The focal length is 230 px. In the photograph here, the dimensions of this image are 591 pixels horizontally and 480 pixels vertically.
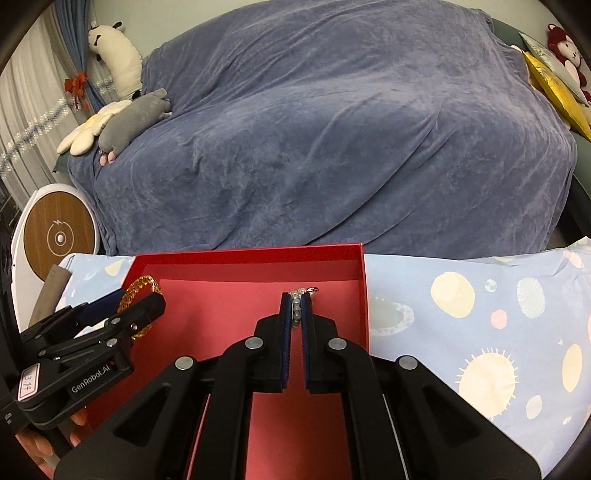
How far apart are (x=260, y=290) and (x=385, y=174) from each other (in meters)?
0.46

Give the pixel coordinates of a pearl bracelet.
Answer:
[296,309]

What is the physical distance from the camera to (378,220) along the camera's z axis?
1.951 feet

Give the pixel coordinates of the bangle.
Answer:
(142, 291)

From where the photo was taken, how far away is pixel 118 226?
869mm

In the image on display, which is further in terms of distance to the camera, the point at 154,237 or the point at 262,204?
the point at 154,237

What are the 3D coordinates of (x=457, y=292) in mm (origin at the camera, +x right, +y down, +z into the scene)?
(145, 47, 162)

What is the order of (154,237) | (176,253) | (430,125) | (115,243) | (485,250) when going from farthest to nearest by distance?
(115,243) > (154,237) > (485,250) > (430,125) > (176,253)

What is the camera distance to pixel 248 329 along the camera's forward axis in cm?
18.4

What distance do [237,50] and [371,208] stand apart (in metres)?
0.87

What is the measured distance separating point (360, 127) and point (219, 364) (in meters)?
0.55

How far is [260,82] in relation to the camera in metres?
0.73

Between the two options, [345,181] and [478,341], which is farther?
[345,181]

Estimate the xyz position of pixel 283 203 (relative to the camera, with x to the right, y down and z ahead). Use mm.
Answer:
(-34, -102, 637)

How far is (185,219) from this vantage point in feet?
2.54

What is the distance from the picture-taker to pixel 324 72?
0.66m

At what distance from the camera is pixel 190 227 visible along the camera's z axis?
2.606ft

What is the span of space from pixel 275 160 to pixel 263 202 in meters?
0.14

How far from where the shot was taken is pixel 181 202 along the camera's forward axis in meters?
0.72
